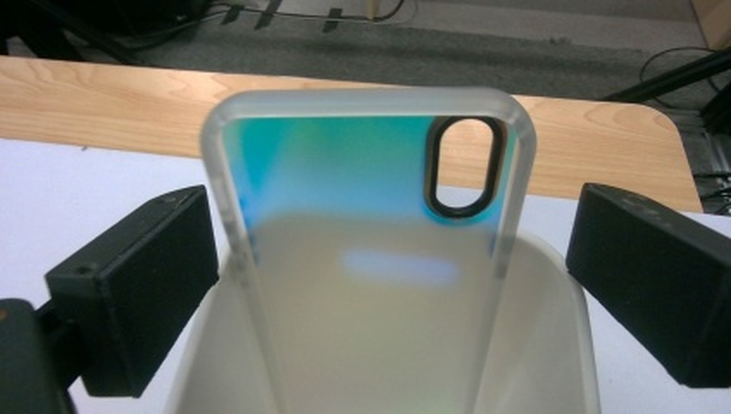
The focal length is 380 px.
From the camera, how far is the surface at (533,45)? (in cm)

Roughly 129.4cm from the viewpoint.

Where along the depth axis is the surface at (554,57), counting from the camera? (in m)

The camera is 1.265m from the surface at (554,57).

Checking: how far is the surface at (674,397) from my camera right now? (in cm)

16.6cm, roughly.

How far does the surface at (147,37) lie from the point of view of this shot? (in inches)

I'd say 52.5in.

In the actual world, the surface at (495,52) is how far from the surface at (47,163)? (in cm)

roughly 132.2cm

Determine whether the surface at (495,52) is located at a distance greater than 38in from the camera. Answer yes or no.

yes

